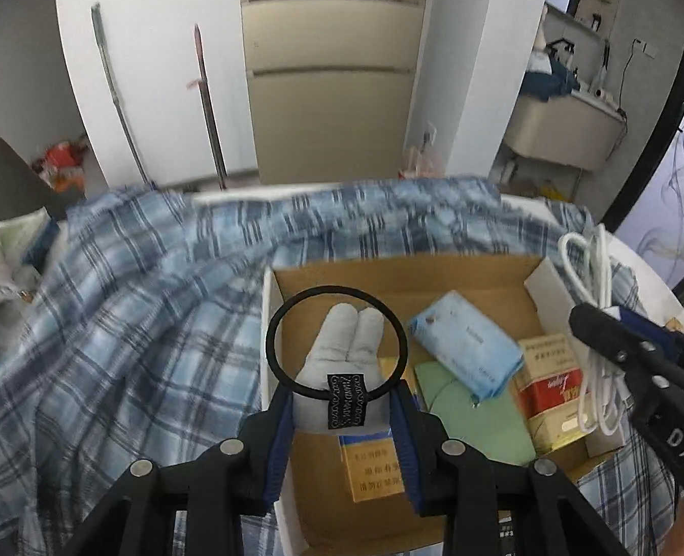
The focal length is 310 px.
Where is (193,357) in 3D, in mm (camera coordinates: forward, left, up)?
(205, 109, -56)

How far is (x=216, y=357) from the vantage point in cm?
21.0

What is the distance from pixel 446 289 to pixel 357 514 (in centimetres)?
18.7

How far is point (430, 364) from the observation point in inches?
8.32

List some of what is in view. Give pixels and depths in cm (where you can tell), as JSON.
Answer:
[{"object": "blue tissue pack", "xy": [464, 346], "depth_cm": 19.4}, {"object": "hair tie", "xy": [337, 343]}, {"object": "open cardboard box", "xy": [294, 534], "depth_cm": 11.6}, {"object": "coiled white cable", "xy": [600, 279]}, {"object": "white table", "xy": [649, 270]}, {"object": "pale green card", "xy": [477, 422], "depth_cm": 18.2}]

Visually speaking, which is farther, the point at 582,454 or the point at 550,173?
the point at 550,173

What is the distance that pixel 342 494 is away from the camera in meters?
0.155

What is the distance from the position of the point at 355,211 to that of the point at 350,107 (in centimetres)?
78.8

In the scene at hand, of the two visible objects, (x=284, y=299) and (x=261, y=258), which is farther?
(x=261, y=258)

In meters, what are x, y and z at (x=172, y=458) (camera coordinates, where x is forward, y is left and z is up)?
(0.160, 0.114, -0.117)

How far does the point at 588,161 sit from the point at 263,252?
1.830 meters

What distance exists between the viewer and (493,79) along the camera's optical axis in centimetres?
91.7

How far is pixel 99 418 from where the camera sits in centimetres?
15.6

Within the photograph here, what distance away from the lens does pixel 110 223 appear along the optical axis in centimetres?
25.6

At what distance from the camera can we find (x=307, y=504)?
0.149 metres

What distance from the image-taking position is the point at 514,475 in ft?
0.197

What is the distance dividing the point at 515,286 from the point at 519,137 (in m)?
1.301
